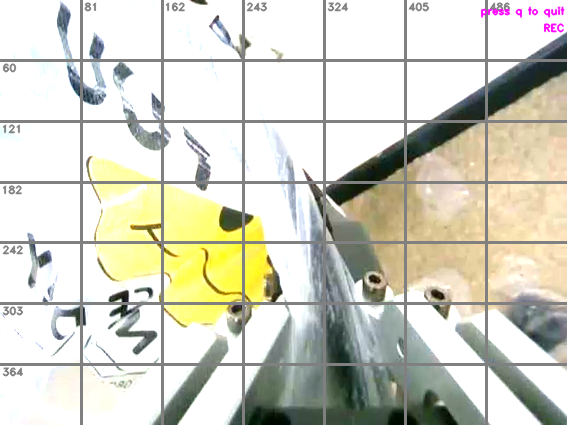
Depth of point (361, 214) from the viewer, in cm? 55.5 centimetres.
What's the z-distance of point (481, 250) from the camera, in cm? 40.8 centimetres.
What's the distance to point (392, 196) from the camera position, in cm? 52.4 centimetres.
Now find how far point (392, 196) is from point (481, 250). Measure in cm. 15.8 centimetres.
